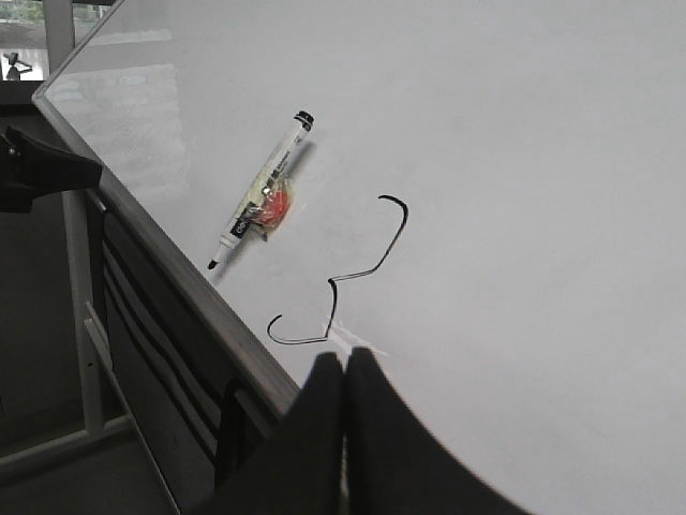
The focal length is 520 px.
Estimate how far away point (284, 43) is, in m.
0.52
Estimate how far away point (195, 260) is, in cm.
42.9
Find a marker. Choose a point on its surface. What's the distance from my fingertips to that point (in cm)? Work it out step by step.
Where the fingertips would meet: pixel (350, 389), depth ≈ 11.7 cm
Marker: pixel (239, 224), depth ≈ 38.8 cm
Ahead = object depth - fingertip depth = 38.8 - 11.7 = 27.1 cm
Right of the fingertips ≈ -8.0 cm
Down from the fingertips ≈ -4.8 cm
Distance = √(ahead² + right² + down²) = √(27.1² + (-8.0)² + (-4.8)²) = 28.7 cm
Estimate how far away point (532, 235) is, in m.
0.30
